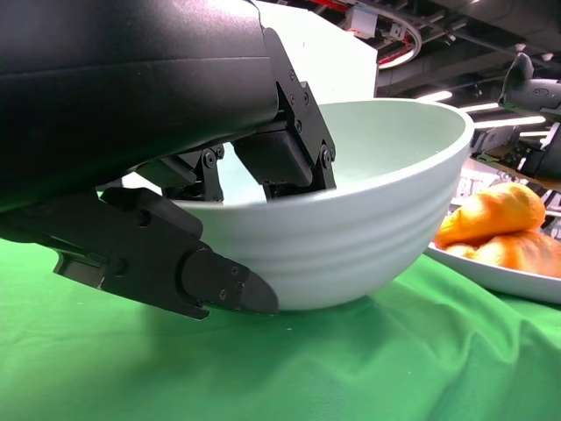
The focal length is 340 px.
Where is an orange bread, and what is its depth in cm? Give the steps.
Location: (507, 208)
Endpoints: (480, 193), (493, 237)
Apparent size = sqrt((493 - 480)^2 + (237 - 193)^2) = 46 px
Physical size: about 4.2 cm
Depth = focal length * physical size / apparent size = 340 * 4.2 / 46 = 31.0 cm
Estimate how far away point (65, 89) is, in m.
0.063
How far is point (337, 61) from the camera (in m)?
2.338
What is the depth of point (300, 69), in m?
2.111
